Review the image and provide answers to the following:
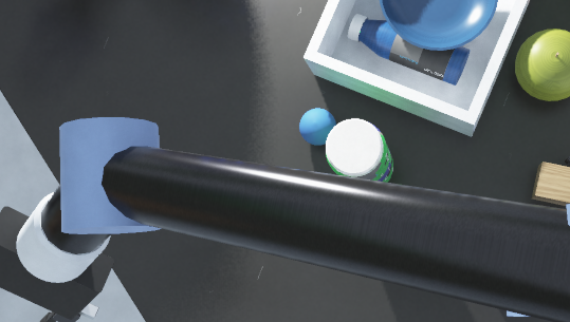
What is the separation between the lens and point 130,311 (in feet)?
5.638

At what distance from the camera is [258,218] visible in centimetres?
40.4

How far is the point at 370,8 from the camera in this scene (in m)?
0.958

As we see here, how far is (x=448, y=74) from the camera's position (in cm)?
89.2

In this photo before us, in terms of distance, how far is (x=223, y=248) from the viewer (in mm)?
954

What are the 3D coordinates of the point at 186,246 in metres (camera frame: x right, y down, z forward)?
(-0.117, 0.102, 0.963)

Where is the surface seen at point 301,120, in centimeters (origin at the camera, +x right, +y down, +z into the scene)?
(2.0, -4.6, 92.3)

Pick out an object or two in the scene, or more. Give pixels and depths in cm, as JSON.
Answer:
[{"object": "ball", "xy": [316, 126], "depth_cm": 91.0}, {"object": "jar", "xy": [359, 151], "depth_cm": 79.0}, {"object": "block", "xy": [554, 184], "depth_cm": 85.4}]

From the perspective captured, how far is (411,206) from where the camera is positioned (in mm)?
355

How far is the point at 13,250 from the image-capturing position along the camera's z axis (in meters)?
0.585

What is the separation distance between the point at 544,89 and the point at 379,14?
21.7 centimetres

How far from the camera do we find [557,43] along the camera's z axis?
2.765 ft
